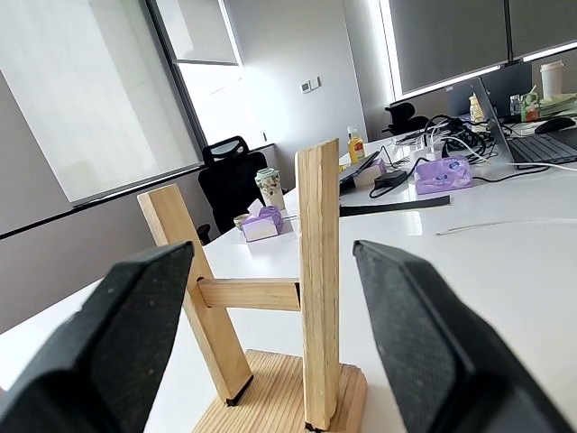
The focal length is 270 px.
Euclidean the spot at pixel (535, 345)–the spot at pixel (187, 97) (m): 2.2
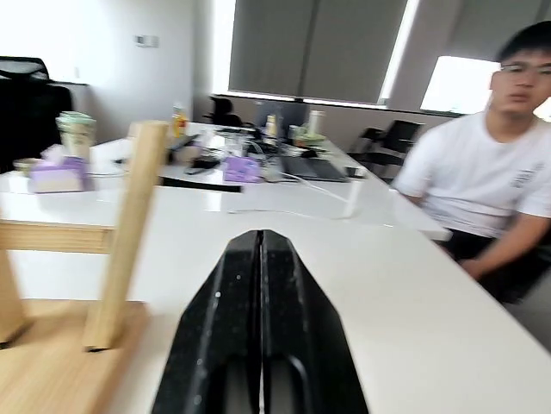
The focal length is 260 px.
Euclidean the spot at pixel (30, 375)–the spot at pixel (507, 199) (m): 1.3
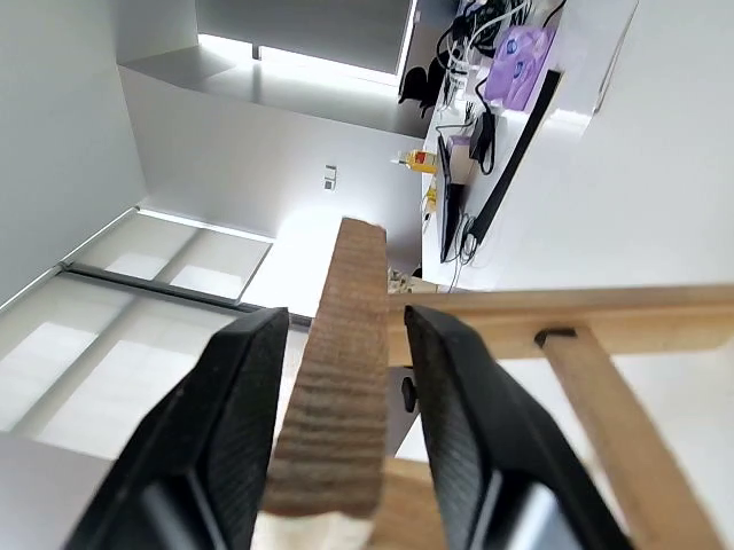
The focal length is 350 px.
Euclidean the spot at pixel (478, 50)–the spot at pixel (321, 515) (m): 0.9
